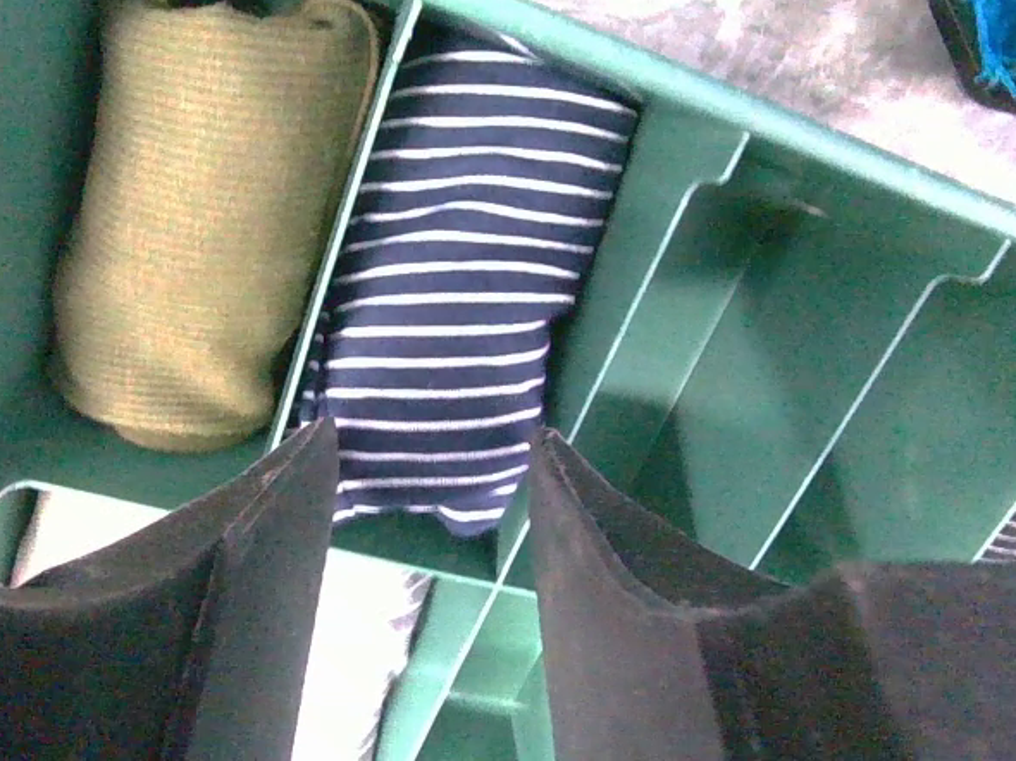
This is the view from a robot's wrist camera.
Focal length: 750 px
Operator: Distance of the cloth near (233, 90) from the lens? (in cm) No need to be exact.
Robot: 13 centimeters
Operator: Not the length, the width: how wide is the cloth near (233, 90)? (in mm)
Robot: 46 millimeters
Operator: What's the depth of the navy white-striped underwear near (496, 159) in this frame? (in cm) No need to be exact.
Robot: 15 centimeters
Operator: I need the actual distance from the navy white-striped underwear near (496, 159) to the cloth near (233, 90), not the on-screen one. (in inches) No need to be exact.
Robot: 2 inches
